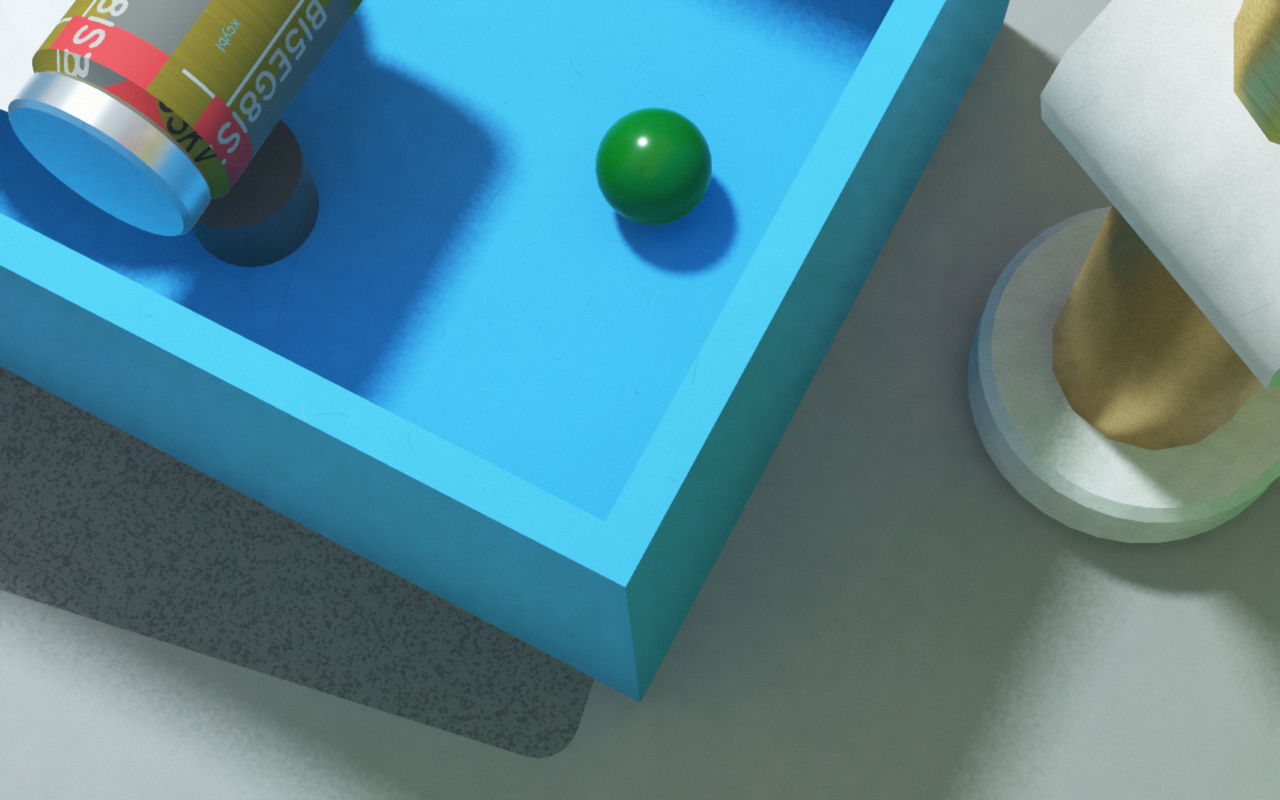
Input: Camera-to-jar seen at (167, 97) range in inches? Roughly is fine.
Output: Approximately 24 inches
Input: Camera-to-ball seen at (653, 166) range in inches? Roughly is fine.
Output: Approximately 28 inches
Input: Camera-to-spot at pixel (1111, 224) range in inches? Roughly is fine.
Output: Approximately 23 inches
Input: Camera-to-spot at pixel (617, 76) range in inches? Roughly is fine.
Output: Approximately 30 inches
